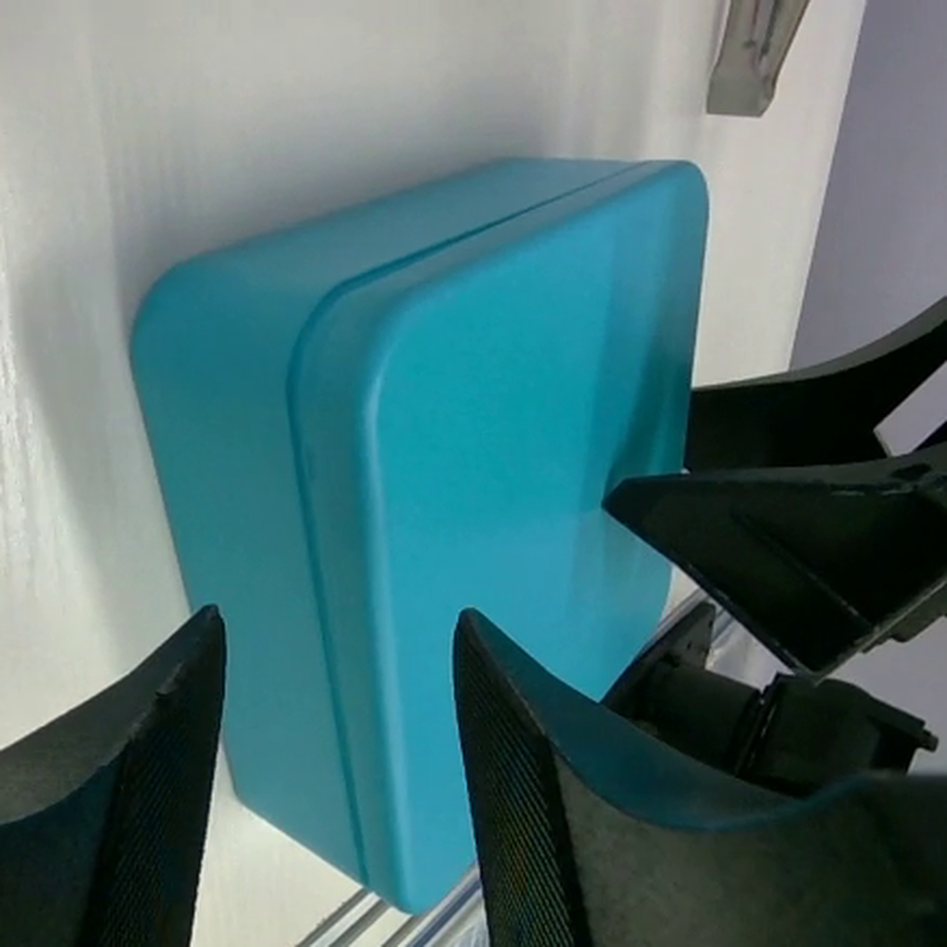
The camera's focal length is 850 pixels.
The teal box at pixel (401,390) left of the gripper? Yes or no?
No.
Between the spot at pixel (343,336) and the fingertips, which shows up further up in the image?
The spot at pixel (343,336).
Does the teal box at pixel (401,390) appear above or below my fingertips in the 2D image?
Above.
